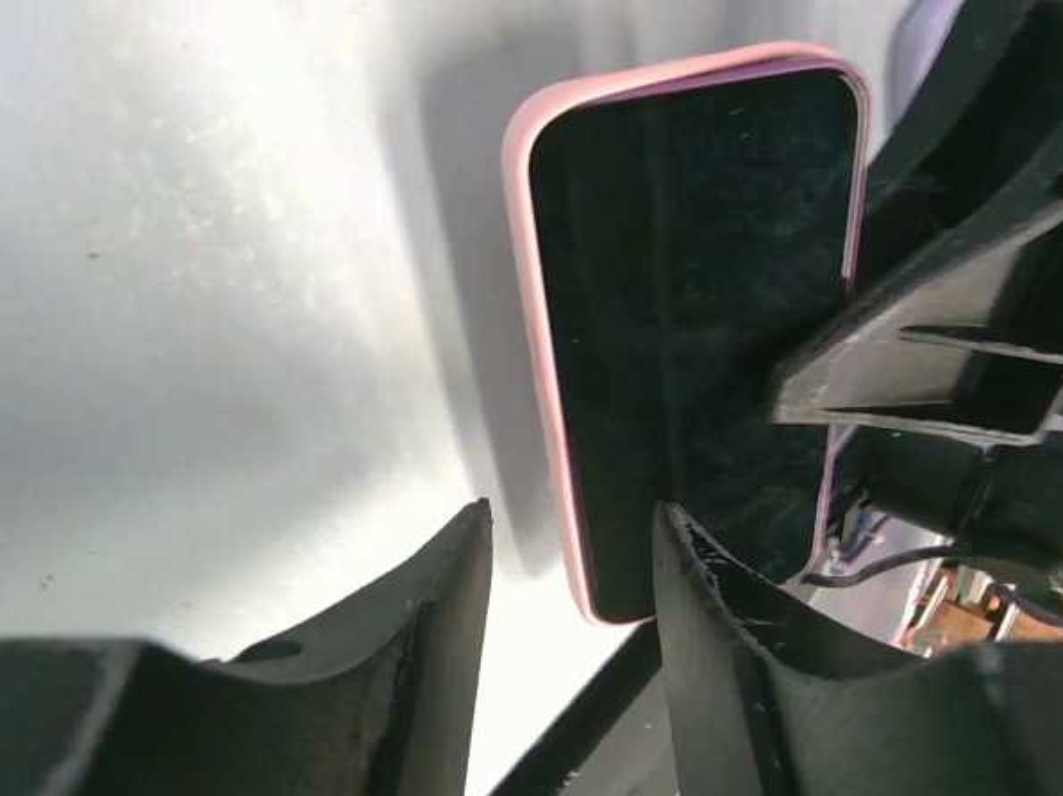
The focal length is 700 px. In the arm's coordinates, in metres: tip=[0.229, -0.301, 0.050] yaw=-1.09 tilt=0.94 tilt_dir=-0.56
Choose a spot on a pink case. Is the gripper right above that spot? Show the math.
Pink case: at (676, 75)
Going straight down, the gripper lands at: (443, 458)
Gap right in the picture ~ 0.028 m
Gap up in the picture ~ 0.084 m
Picture right, in the arm's axes = (cos(yaw), sin(yaw)) = (cos(-1.09), sin(-1.09)) = (0.462, -0.887)
Picture up, in the arm's axes = (-sin(yaw), cos(yaw)) = (0.887, 0.462)
Move = gap right * picture right + gap up * picture up = 0.028 * (0.462, -0.887) + 0.084 * (0.887, 0.462) = (0.087, 0.014) m
Target = tip + move = (0.229, -0.301) + (0.087, 0.014) = (0.316, -0.287) m
Length of the move = sqrt(0.087**2 + 0.014**2) = 0.088 m
Lined up (within 0.02 m)? 0.088 >= 0.02, so no
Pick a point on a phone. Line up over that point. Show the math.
Phone: at (685, 195)
Going straight down, the gripper lands at: (443, 458)
Gap right in the picture ~ 0.031 m
Gap up in the picture ~ 0.063 m
Picture right, in the arm's axes = (cos(yaw), sin(yaw)) = (cos(-1.09), sin(-1.09)) = (0.462, -0.887)
Picture up, in the arm's axes = (-sin(yaw), cos(yaw)) = (0.887, 0.462)
Move = gap right * picture right + gap up * picture up = 0.031 * (0.462, -0.887) + 0.063 * (0.887, 0.462) = (0.070, 0.002) m
Target = tip + move = (0.229, -0.301) + (0.070, 0.002) = (0.299, -0.299) m
Length of the move = sqrt(0.070**2 + 0.002**2) = 0.070 m
Already lined up (within 0.02 m)? 0.070 >= 0.02, so no
